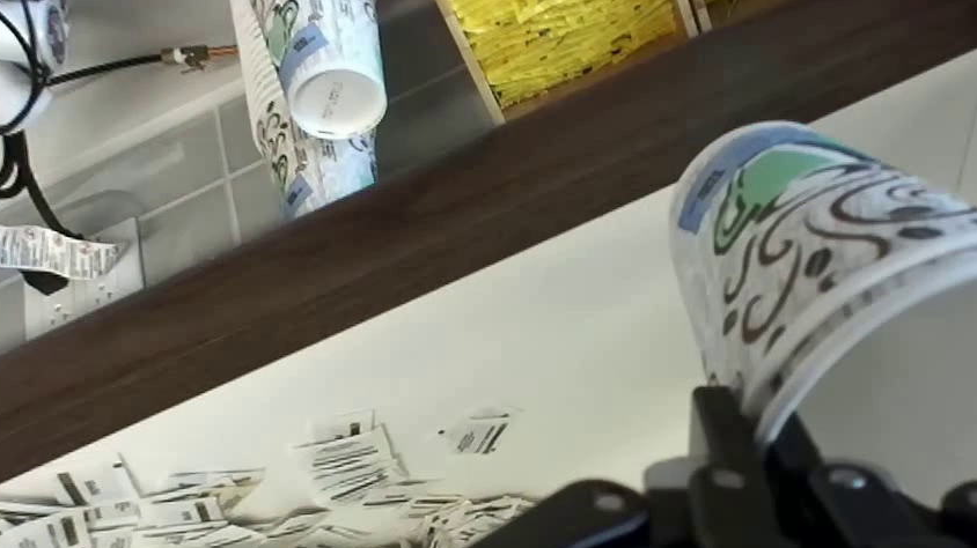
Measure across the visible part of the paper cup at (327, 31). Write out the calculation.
Physical size ≈ 6.9 cm
Endpoints: (267, 41), (377, 24)
Size in the image = √((377 - 267)² + (41 - 24)²) = 111 px
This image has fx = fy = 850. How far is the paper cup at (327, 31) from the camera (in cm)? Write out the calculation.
Depth = focal length · physical size / size in the image = 850 · 6.9 / 111 = 52.8 cm
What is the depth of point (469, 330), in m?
0.32
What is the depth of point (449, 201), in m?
0.31
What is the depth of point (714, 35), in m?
0.31
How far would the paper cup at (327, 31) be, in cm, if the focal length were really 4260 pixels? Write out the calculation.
Depth = focal length · physical size / size in the image = 4260 · 6.9 / 111 = 264.8 cm
